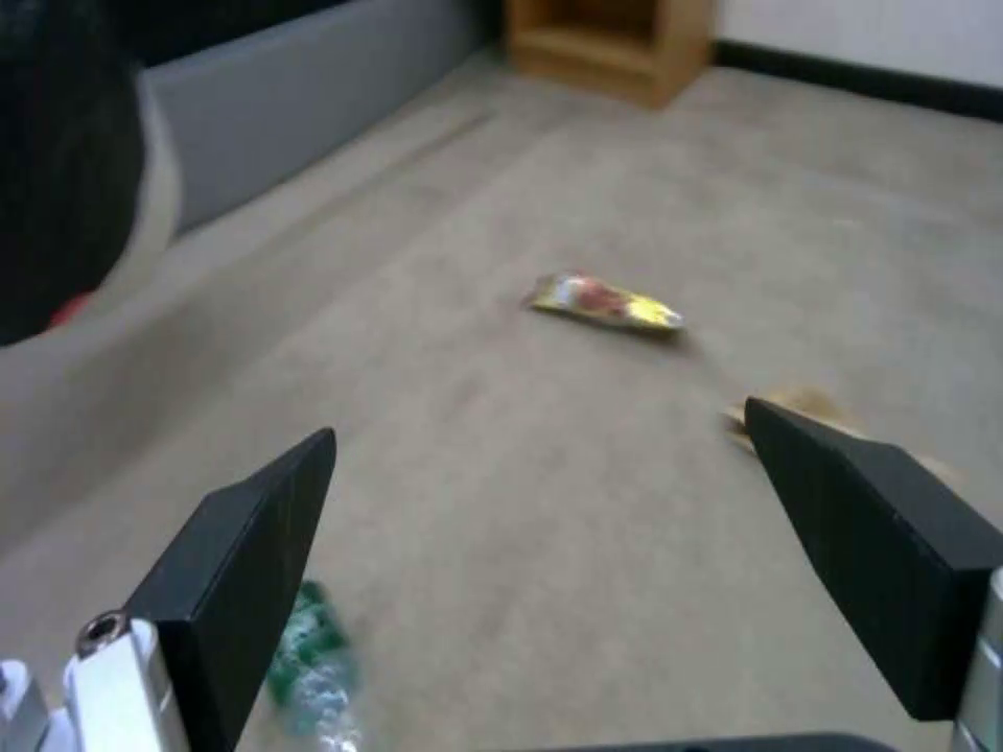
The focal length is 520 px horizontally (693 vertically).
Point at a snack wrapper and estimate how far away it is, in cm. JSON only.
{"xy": [607, 303], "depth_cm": 64.1}
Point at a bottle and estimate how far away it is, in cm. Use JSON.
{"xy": [313, 659], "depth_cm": 34.1}
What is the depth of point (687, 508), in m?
0.473
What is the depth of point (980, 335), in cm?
61.0
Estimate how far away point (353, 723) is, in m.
0.361
